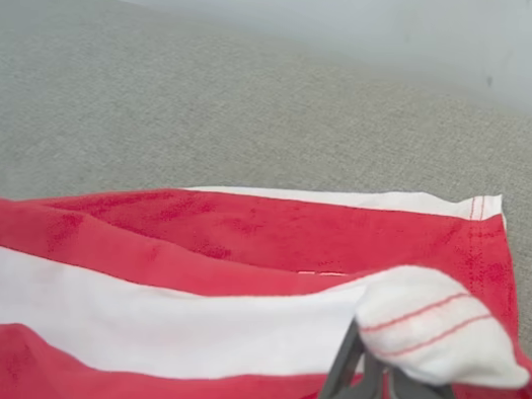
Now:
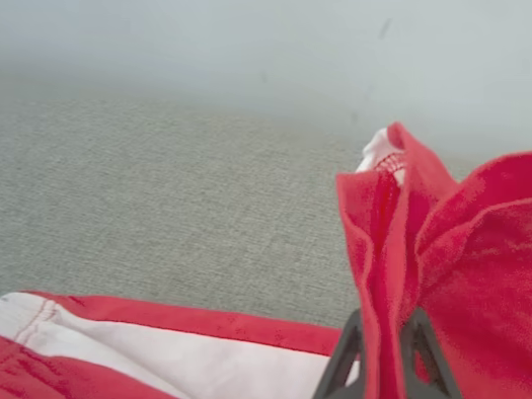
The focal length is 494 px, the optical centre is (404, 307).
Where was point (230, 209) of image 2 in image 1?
[359, 162]
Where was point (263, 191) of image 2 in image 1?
[390, 149]
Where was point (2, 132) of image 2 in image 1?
[181, 76]
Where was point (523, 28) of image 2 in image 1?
out of view
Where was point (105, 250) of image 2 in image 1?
[252, 187]
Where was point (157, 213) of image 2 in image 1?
[297, 159]
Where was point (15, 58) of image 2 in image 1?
[195, 8]
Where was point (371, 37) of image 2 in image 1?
[517, 3]
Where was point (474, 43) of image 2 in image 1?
out of view
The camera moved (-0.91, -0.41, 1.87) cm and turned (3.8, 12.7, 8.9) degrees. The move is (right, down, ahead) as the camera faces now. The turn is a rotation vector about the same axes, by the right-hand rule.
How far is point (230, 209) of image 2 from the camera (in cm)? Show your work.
In image 1: (359, 162)
Lens distortion: small
Without the rotation = (359, 162) rotated by (-3.8, -12.7, -8.9) degrees = (226, 208)
Disparity in x = 226 - 230 = -4 px, too small to triangulate
Estimated depth: about 26.7 cm
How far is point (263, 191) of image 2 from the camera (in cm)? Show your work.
In image 1: (390, 149)
Lens distortion: small
Without the rotation = (390, 149) rotated by (-3.8, -12.7, -8.9) degrees = (257, 192)
Disparity in x = 257 - 263 = -6 px, too small to triangulate
Estimated depth: about 27.9 cm
